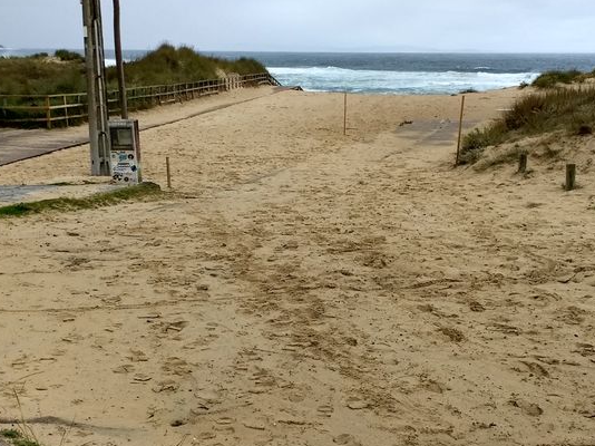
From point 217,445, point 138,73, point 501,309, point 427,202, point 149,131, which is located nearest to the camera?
point 217,445

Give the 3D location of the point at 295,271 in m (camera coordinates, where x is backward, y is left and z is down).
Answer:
(-8.56, 0.01, 0.54)

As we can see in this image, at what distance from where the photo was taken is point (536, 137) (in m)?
15.9

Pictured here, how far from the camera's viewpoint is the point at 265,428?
485 centimetres

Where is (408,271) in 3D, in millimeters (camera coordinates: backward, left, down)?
(-8397, -1218, 532)

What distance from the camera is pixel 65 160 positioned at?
18.6 metres

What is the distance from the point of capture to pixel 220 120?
28.2m

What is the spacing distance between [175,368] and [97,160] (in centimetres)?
1057

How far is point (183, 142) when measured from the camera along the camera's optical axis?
22.1 m

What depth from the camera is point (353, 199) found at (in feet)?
43.5

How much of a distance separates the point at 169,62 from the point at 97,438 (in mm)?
41760

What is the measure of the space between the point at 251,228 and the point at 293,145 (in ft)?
37.7

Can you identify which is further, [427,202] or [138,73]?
[138,73]

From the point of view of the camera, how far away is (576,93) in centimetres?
1900

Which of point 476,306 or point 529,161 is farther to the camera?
point 529,161

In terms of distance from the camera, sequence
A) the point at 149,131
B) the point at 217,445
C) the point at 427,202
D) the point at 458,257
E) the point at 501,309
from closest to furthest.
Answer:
the point at 217,445
the point at 501,309
the point at 458,257
the point at 427,202
the point at 149,131

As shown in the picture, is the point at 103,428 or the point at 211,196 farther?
the point at 211,196

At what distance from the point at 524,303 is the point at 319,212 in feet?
17.7

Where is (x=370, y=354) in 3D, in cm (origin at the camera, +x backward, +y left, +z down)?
(-610, -58, 105)

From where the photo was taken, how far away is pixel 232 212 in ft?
39.8

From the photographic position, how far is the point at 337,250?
9.48m

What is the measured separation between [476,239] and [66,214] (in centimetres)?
589

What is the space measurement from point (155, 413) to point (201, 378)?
64 cm
